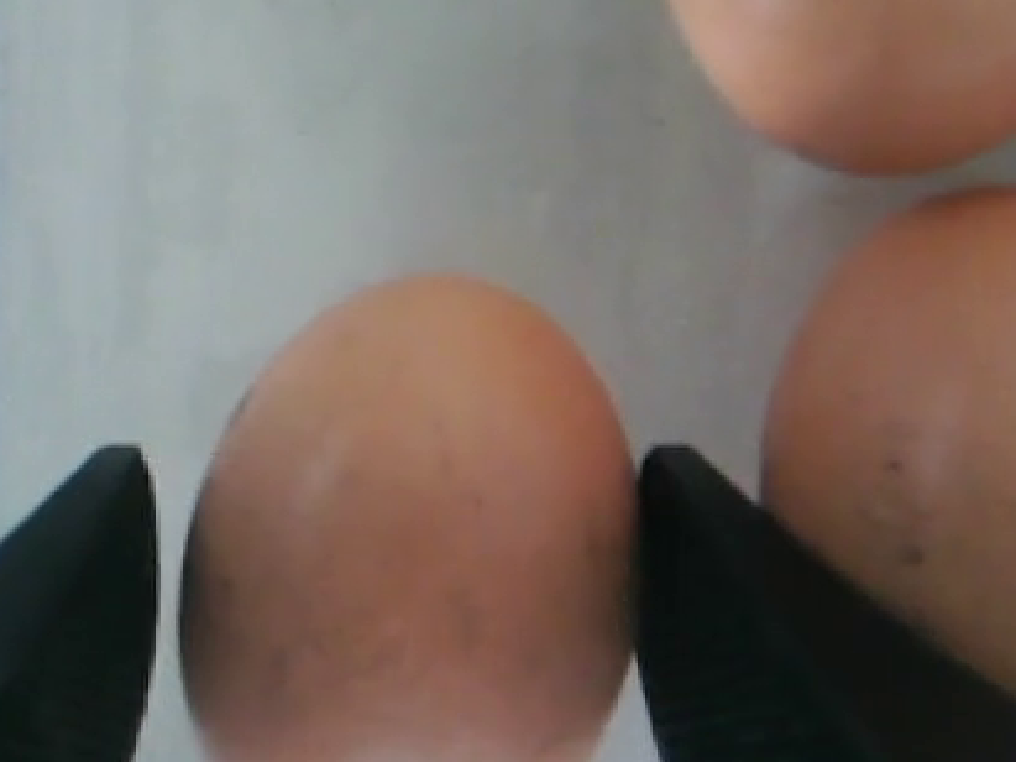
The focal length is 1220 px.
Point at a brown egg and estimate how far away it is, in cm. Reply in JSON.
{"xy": [404, 590], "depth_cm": 9.4}
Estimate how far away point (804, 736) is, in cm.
7.9
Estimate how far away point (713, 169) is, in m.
0.13
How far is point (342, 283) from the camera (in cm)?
14.3
